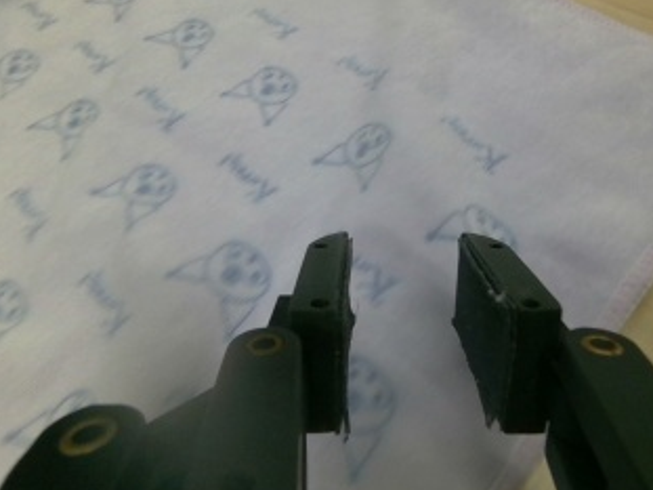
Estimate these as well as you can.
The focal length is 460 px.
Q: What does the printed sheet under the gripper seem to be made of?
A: It seems to be made of soft, slightly fuzzy fabric.
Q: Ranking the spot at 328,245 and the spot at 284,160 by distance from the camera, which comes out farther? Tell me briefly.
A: The spot at 284,160 is the more distant one.
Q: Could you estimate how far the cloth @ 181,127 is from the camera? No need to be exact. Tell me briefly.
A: Roughly 18 cm.
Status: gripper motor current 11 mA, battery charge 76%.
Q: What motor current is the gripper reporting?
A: 11 mA
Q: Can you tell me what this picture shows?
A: A dark two-fingered gripper is held open above a pale cloth printed with blue cartoon faces and lettering, lying on a light tan surface.
